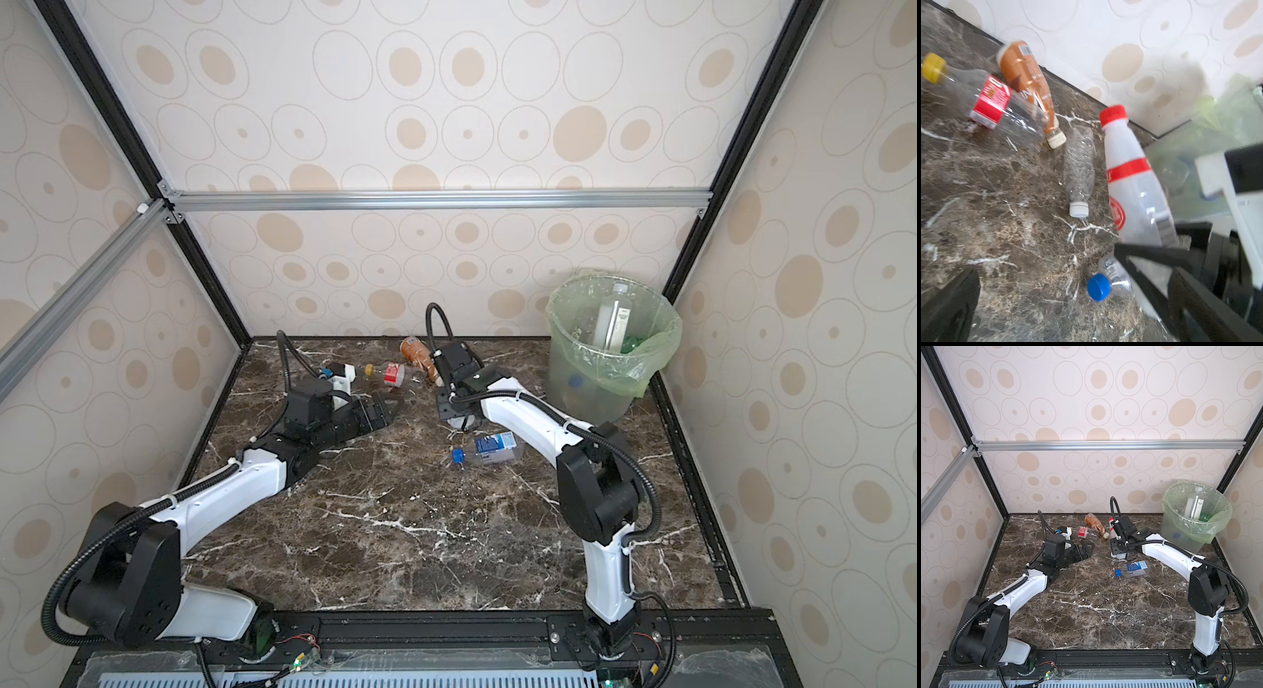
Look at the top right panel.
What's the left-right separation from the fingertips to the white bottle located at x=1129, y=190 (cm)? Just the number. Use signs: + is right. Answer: 5.9
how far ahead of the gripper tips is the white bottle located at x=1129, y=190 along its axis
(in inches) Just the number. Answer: 4.0
